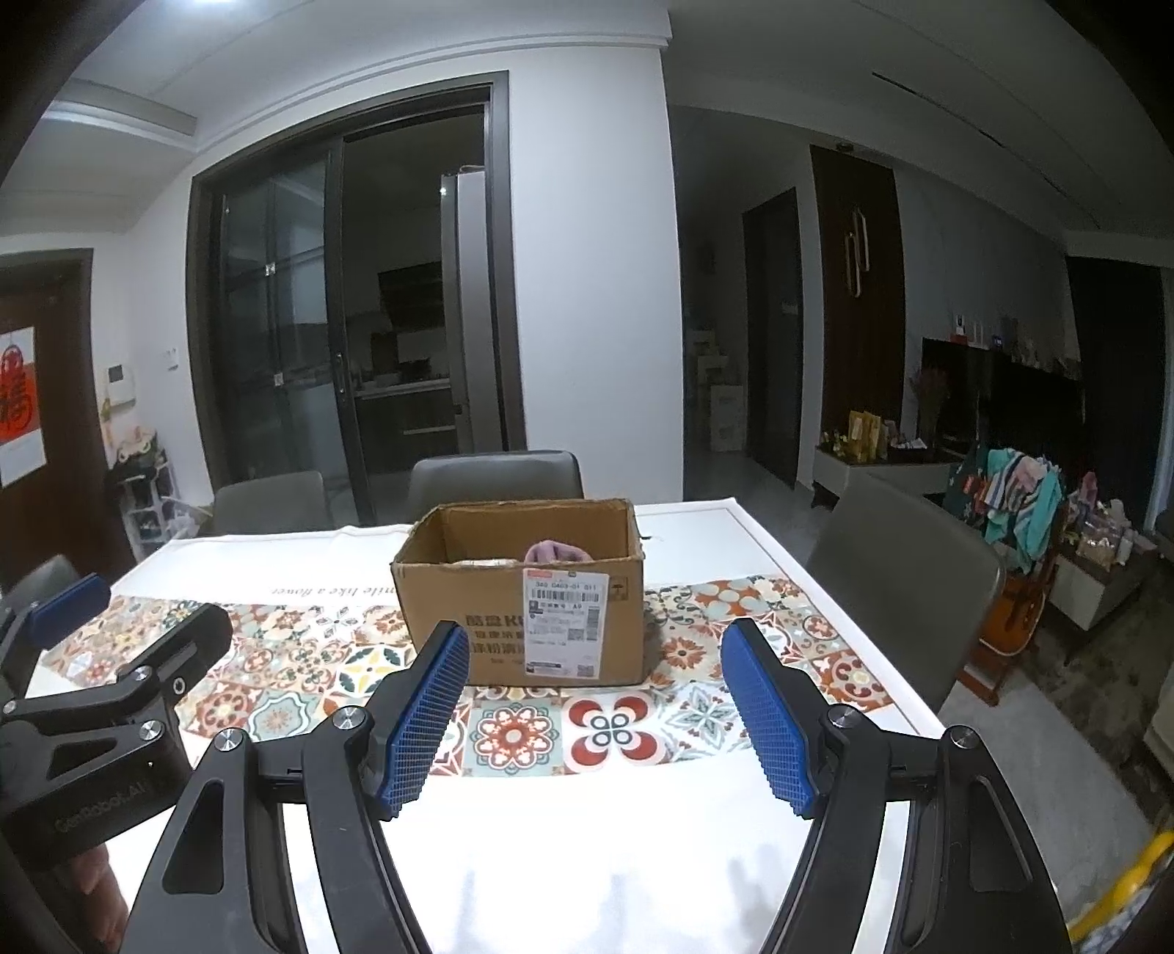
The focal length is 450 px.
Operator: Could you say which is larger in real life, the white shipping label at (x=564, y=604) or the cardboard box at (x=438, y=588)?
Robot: the cardboard box
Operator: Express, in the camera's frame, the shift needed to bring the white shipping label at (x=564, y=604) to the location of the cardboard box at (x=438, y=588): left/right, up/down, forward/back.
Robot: left by 11.5 cm, up by 1.2 cm and back by 0.3 cm
